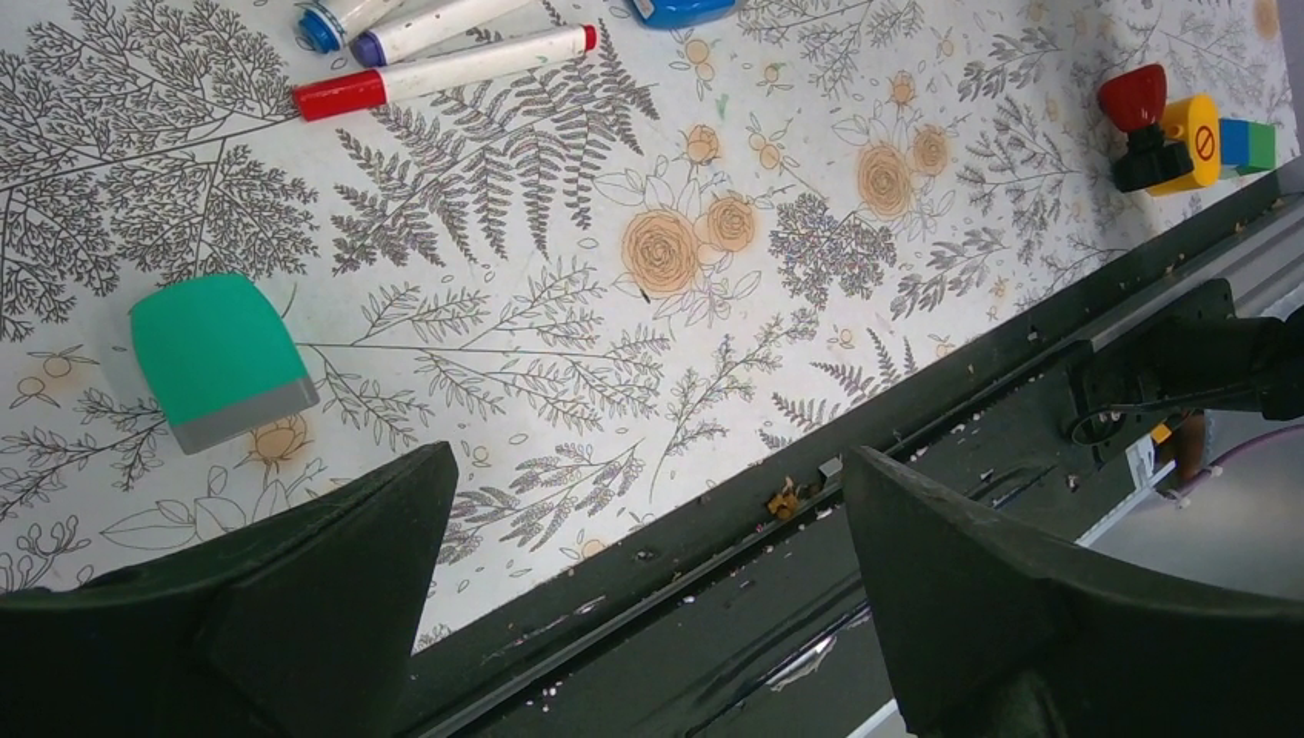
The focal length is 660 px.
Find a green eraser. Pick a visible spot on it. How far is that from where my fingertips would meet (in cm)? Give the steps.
Where the fingertips would meet: pixel (645, 459), depth: about 14.9 cm
Green eraser: pixel (228, 380), depth: about 21.3 cm
Ahead = object depth - fingertip depth = 21.3 - 14.9 = 6.4 cm
Right of the fingertips: about -13.7 cm
Down from the fingertips: about -1.7 cm
Straight-line distance = sqrt(ahead^2 + right^2 + down^2) = sqrt(6.4^2 + (-13.7)^2 + (-1.7)^2) = 15.2 cm
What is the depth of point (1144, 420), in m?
0.466
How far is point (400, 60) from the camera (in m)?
0.253
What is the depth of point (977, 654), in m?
0.087
